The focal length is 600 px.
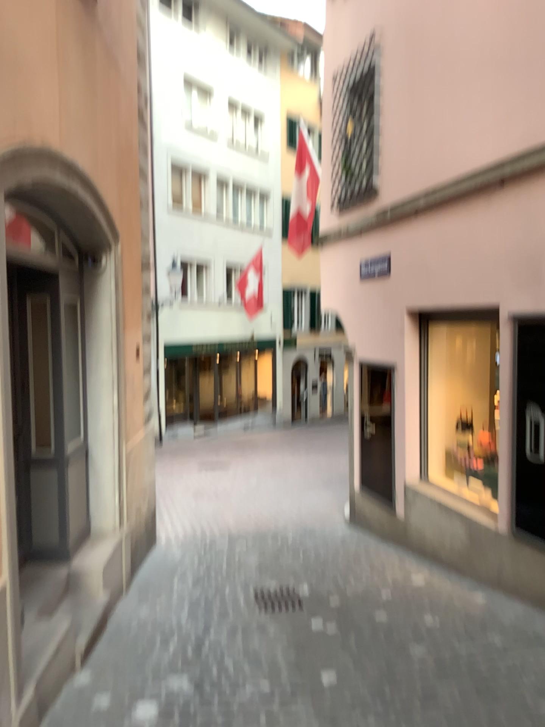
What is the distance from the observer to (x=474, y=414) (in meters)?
4.88

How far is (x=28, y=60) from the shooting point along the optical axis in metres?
2.92

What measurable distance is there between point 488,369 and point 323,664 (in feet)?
8.19

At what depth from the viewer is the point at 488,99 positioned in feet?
14.8

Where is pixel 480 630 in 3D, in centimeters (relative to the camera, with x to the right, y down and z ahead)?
(141, 184, 412)

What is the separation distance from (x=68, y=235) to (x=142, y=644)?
2868 mm

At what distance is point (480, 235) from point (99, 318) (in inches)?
122

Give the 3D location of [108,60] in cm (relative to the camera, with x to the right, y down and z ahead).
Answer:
(-122, -223, 445)

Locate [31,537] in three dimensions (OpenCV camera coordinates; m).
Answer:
(-1.74, 1.26, 4.33)

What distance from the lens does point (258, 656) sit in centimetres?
384

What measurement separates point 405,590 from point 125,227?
12.4ft

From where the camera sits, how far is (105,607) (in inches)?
171

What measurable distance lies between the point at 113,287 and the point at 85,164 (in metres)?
1.10

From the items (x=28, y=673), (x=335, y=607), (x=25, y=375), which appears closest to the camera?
(x=28, y=673)

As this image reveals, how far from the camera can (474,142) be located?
4.61m

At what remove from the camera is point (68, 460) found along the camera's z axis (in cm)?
439

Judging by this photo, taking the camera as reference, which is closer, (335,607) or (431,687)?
(431,687)

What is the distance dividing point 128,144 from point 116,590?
3545 millimetres

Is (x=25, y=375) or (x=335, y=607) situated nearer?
(x=25, y=375)

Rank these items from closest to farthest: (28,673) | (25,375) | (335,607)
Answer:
(28,673)
(25,375)
(335,607)

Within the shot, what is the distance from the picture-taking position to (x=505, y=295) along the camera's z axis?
4547 millimetres

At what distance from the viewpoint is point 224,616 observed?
178 inches
